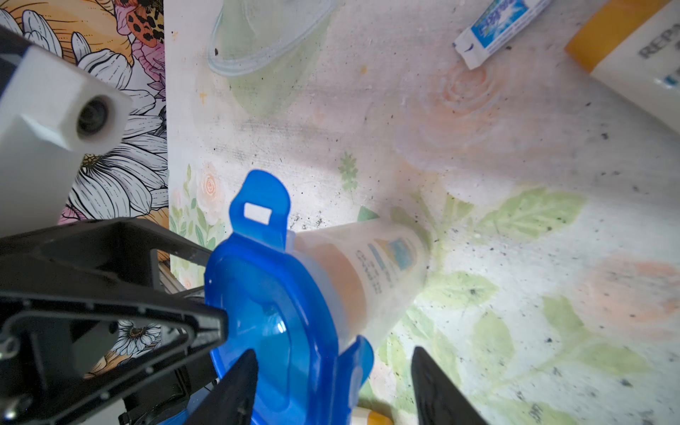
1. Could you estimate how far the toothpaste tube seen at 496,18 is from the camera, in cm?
I'd say 14.8 cm.
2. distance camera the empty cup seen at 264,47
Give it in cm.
It's about 28.5 cm away.
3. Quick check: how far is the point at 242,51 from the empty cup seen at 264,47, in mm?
The distance is about 46 mm.
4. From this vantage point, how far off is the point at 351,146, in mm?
232 mm.
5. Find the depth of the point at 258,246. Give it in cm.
Approximately 10.2 cm.
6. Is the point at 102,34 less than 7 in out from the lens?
no
